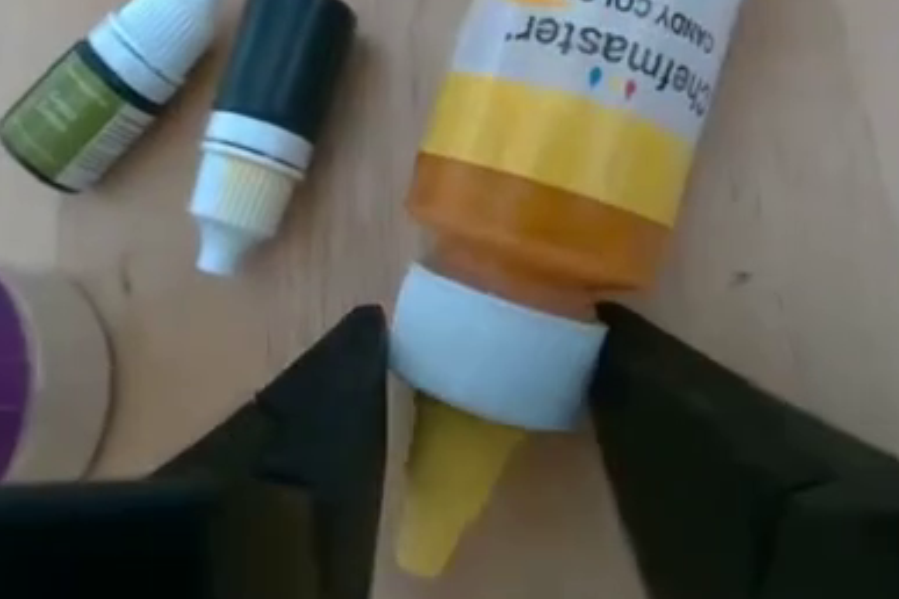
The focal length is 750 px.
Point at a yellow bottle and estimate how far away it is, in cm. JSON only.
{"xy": [577, 96], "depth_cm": 8.2}
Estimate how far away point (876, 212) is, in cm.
10.1
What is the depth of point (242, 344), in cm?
12.5
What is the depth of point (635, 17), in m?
0.083
